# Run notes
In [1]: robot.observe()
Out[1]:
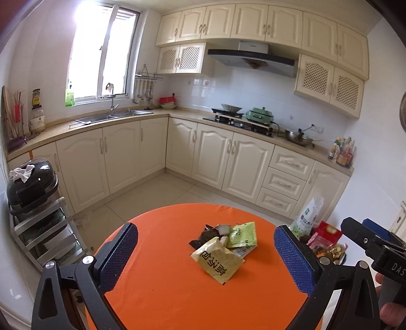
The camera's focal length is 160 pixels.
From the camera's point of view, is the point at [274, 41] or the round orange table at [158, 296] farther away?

The point at [274, 41].

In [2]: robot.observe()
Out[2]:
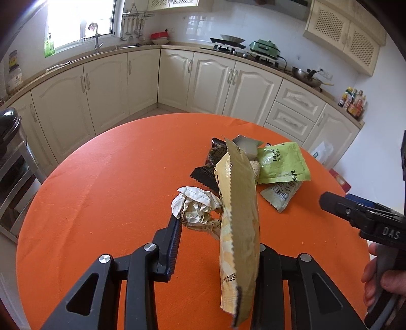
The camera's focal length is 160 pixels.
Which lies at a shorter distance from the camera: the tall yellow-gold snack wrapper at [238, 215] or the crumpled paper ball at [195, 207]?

The tall yellow-gold snack wrapper.

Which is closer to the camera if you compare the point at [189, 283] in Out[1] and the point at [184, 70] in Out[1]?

The point at [189, 283] in Out[1].

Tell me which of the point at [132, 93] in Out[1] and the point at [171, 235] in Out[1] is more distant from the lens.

The point at [132, 93] in Out[1].

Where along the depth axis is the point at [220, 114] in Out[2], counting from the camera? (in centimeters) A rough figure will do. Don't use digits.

One hundred fifty centimetres.

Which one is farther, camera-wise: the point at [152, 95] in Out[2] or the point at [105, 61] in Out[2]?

The point at [152, 95] in Out[2].

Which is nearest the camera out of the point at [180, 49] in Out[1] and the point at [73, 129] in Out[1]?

The point at [73, 129] in Out[1].

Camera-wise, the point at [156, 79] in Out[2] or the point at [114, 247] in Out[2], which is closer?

The point at [114, 247] in Out[2].

